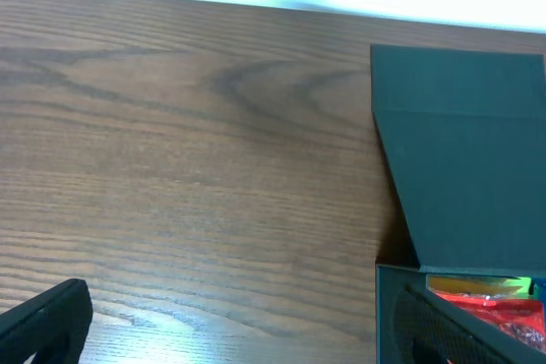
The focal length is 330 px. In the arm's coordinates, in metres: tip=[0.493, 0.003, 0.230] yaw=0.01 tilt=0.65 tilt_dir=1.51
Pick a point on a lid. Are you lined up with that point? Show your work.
Lid: at (471, 136)
Where the gripper would land if it went straight down: (227, 262)
Gap right in the image ≈ 0.253 m
Gap up in the image ≈ 0.128 m
Image right, in the arm's axes = (cos(yaw), sin(yaw)) = (cos(0.01), sin(0.01)) = (1.000, 0.010)
Image up, in the arm's axes = (-sin(yaw), cos(yaw)) = (-0.010, 1.000)
Move = gap right × image right + gap up × image up = 0.253 × (1.000, 0.010) + 0.128 × (-0.010, 1.000) = (0.252, 0.131) m
Goal = tip + move = (0.493, 0.003) + (0.252, 0.131) = (0.745, 0.134) m
Length of the move = √(0.252² + 0.131²) = 0.284 m
Lined up (within 0.02 m)? 0.284 ≥ 0.02, so no
